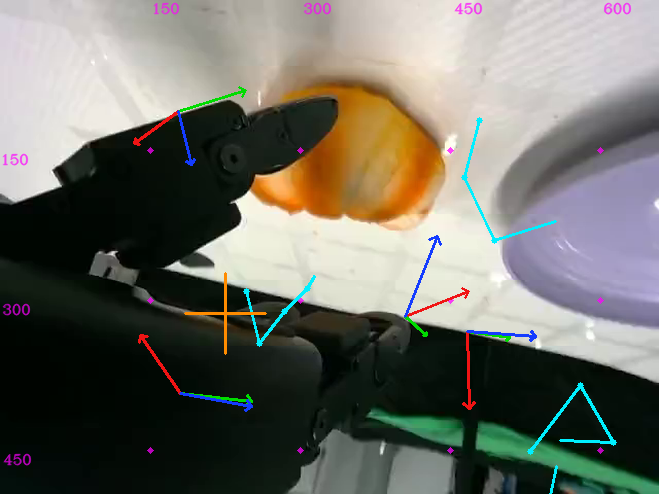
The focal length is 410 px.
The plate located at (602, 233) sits 21.6 centimeters from the camera.
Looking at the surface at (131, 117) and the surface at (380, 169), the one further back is the surface at (131, 117).
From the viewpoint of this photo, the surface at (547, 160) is 18.2 centimeters away.
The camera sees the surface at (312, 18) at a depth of 14.7 centimeters.
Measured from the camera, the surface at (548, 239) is 22.7 centimeters away.
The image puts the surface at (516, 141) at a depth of 17.6 centimeters.
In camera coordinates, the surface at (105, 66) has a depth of 19.8 centimeters.
